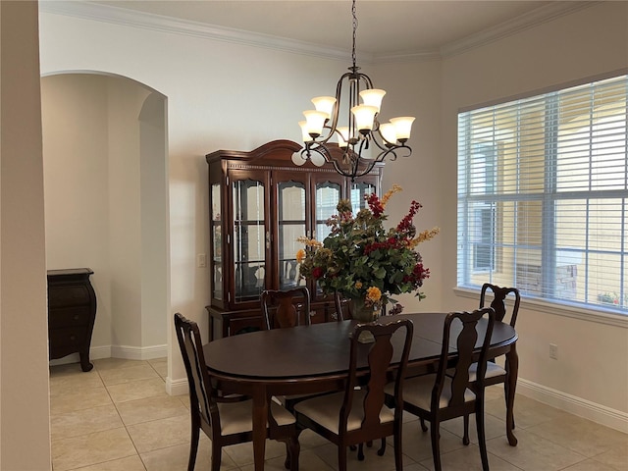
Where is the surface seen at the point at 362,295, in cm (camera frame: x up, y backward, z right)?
(-34, -286, 27)

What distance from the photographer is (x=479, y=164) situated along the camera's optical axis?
458 cm

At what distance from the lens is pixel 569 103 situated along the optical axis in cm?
382

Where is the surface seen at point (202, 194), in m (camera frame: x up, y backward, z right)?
(0.34, -4.28, -0.94)

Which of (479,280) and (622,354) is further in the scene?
(479,280)

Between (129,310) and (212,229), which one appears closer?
(212,229)

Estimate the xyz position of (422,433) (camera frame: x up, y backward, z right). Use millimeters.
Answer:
(-1345, -3441, 738)

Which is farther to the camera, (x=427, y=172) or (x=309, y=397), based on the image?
(x=427, y=172)

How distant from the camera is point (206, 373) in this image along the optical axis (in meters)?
2.41

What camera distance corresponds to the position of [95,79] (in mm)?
5102

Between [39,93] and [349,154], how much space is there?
2.51m

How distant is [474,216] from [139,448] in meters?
3.33

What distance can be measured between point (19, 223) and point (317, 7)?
10.8 ft

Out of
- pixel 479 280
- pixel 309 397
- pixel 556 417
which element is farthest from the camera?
pixel 479 280

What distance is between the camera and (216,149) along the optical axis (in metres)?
4.32

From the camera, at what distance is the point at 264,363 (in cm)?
252

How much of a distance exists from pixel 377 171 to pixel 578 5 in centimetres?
202

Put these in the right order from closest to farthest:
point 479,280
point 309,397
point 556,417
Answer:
point 309,397
point 556,417
point 479,280

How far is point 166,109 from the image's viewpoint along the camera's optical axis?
417 centimetres

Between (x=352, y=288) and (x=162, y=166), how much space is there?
324cm

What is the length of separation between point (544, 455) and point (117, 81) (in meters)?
4.95

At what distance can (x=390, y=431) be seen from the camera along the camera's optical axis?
8.58ft

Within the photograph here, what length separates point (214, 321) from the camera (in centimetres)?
419
